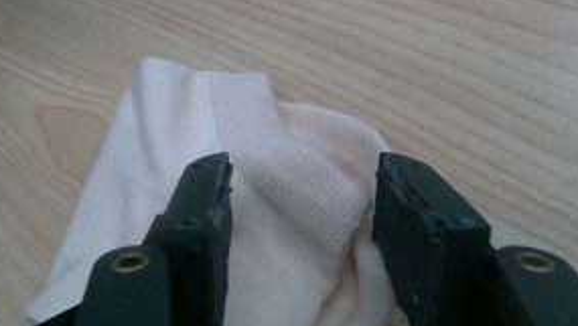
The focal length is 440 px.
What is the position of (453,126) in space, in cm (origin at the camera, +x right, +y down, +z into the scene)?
(4.8, -1.1, 13.2)

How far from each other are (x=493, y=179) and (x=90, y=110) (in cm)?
13.4

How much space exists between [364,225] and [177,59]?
0.101m

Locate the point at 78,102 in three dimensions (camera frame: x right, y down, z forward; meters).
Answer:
(-0.078, -0.023, 0.159)

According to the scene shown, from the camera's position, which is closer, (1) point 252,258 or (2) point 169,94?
(1) point 252,258

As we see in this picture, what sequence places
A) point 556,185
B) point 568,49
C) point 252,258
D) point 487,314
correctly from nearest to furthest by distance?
point 487,314, point 252,258, point 556,185, point 568,49

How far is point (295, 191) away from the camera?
100mm

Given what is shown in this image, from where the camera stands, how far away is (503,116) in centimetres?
13.2

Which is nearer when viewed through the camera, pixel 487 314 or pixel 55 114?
pixel 487 314

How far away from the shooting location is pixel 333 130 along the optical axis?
0.122 m

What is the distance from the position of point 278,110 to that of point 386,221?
0.057 meters

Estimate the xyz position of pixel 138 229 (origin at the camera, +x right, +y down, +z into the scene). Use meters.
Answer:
(-0.040, 0.018, 0.114)

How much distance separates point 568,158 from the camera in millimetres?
122

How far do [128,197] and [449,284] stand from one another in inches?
3.53

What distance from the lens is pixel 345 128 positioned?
0.392 ft

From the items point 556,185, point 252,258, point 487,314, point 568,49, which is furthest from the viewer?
point 568,49

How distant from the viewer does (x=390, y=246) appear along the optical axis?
90mm

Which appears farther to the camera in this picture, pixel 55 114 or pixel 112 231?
pixel 55 114

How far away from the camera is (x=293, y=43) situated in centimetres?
15.9

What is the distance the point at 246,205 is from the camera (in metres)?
0.105

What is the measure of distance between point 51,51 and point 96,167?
0.242 ft

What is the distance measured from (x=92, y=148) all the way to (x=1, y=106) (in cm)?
5.0

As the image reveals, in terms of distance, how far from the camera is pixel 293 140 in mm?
119
